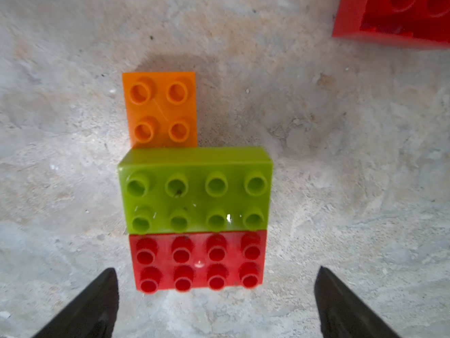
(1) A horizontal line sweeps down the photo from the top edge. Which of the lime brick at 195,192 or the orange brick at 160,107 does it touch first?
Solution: The orange brick.
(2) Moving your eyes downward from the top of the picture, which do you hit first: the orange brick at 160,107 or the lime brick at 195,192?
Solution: The orange brick.
